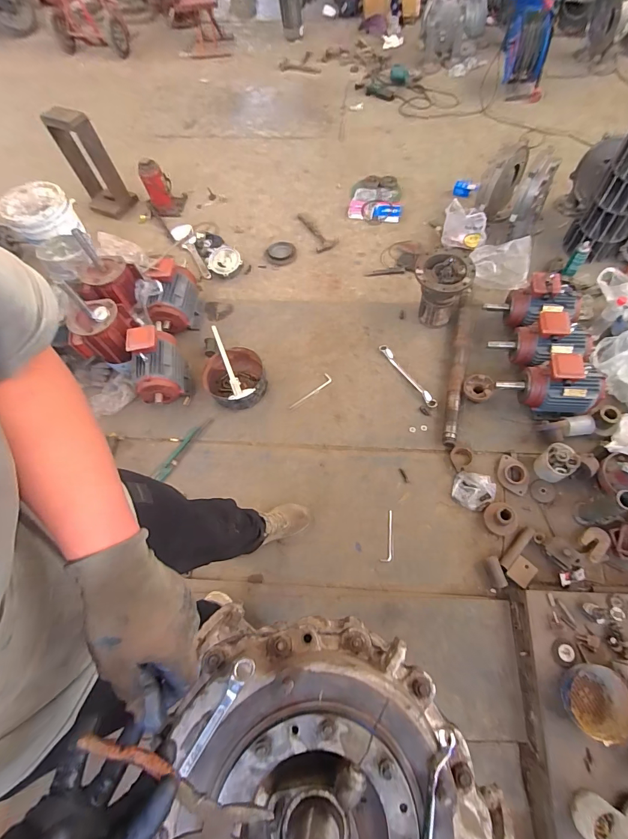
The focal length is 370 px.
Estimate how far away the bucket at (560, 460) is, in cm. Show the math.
Endpoints: (540, 480), (571, 448)
Actual size ≈ 16.7 cm
Apparent size = √((571 − 540)² + (480 − 448)²) = 45 px
Distance from the camera = focal length × actual size / apparent size = 370 × 16.7 / 45 = 137.3 cm
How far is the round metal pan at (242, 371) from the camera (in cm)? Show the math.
Endpoints: (203, 379), (267, 380)
Actual size ≈ 26.7 cm
Apparent size = √((267 − 203)² + (380 − 379)²) = 64 px
Distance from the camera = focal length × actual size / apparent size = 370 × 26.7 / 64 = 154.4 cm
